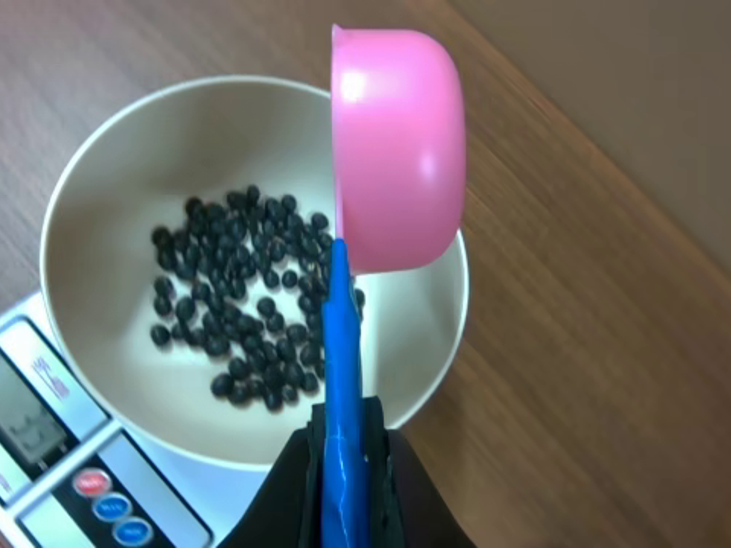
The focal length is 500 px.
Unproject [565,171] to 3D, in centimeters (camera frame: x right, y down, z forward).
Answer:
(16.3, -8.4, 40.5)

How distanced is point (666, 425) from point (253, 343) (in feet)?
0.96

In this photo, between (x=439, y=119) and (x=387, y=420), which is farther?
(x=387, y=420)

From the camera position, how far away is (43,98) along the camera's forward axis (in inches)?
11.67

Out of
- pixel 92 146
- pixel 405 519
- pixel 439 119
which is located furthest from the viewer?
pixel 92 146

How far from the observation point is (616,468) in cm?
32.1

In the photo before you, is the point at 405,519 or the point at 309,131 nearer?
the point at 405,519

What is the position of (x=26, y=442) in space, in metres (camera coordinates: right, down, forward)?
(-0.153, 0.076, 0.217)

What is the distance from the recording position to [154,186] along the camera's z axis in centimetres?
23.0

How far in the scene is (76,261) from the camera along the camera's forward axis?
0.622 ft

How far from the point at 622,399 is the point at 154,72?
38.8 cm

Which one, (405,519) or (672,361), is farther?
(672,361)

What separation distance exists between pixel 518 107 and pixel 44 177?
353 millimetres

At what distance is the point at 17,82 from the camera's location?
0.29 m

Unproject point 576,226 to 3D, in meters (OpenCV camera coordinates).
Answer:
(0.163, -0.037, 0.386)

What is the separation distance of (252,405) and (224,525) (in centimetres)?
5.6

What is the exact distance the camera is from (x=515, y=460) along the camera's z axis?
0.30 metres

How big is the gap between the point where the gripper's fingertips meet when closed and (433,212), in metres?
0.06

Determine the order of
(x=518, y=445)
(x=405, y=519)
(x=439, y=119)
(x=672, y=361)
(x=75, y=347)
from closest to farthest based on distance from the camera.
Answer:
(x=405, y=519)
(x=439, y=119)
(x=75, y=347)
(x=518, y=445)
(x=672, y=361)

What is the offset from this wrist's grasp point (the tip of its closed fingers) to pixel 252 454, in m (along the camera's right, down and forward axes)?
(-0.038, 0.030, 0.081)

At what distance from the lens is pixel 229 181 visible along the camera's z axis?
25.9 cm

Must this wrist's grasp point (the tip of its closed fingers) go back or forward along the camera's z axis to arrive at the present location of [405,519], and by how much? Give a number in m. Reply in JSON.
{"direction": "back", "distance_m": 0.033}

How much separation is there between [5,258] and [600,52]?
430mm

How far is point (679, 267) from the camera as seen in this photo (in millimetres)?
404

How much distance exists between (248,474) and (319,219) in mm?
134

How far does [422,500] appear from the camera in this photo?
0.219 ft

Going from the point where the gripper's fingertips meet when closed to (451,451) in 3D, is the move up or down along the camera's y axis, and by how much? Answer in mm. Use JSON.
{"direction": "down", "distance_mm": 70}
